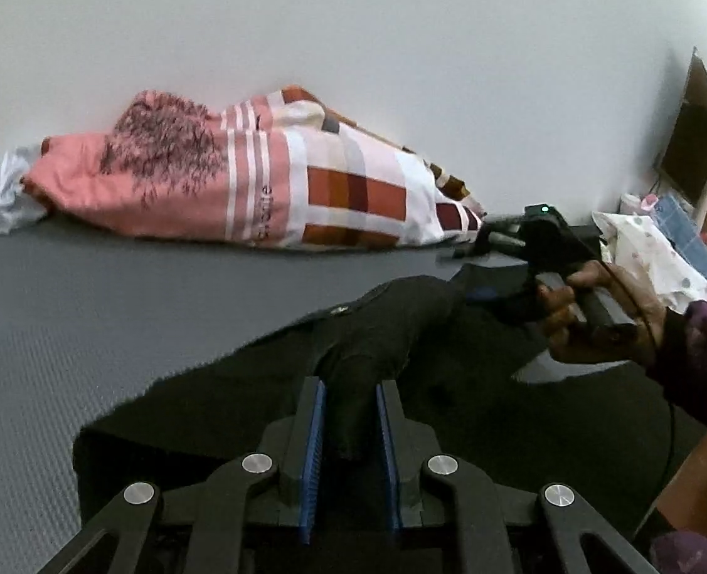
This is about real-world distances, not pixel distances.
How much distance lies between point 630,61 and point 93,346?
1.403 meters

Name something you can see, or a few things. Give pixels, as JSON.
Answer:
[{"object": "grey mat", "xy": [0, 335]}]

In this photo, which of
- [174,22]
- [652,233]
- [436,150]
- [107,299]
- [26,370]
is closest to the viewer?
[26,370]

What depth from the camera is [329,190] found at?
0.475m

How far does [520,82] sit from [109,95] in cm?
80.4

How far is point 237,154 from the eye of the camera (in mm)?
423

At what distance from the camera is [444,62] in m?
0.624

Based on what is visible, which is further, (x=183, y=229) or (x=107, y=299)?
(x=183, y=229)

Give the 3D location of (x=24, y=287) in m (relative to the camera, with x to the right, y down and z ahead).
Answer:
(-0.329, 0.001, 0.281)

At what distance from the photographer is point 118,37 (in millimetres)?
384

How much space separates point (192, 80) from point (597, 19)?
3.231ft

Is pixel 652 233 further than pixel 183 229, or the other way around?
pixel 652 233

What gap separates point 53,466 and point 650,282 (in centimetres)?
123.8

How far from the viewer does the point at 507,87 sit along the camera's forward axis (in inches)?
27.94

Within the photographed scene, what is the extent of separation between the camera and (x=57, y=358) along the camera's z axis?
0.782 ft

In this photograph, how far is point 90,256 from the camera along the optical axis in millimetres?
357

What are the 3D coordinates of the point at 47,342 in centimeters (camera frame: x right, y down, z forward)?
(-25.7, 4.7, 24.5)

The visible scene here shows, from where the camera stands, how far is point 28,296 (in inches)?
10.77
